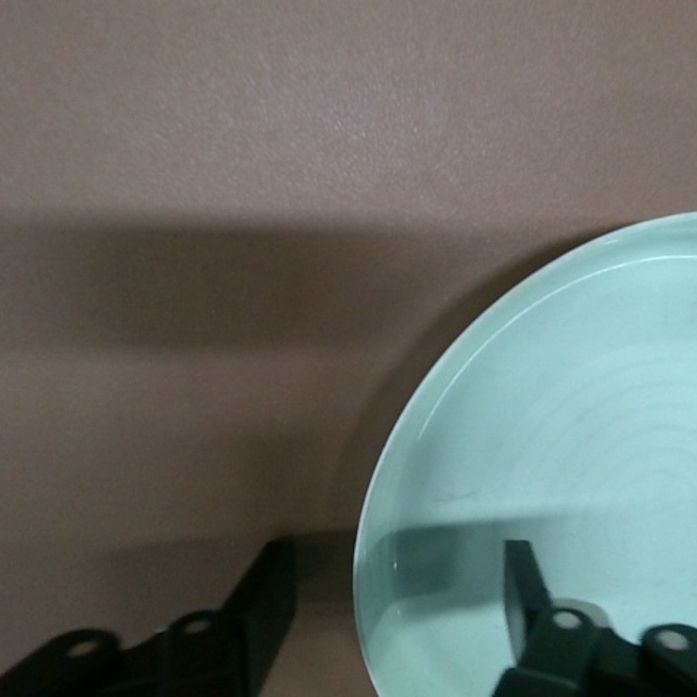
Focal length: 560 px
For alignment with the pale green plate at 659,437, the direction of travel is right.
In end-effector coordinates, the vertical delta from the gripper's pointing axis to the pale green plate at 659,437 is 3.7 centimeters up.
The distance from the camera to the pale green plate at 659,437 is 16.6 centimeters.
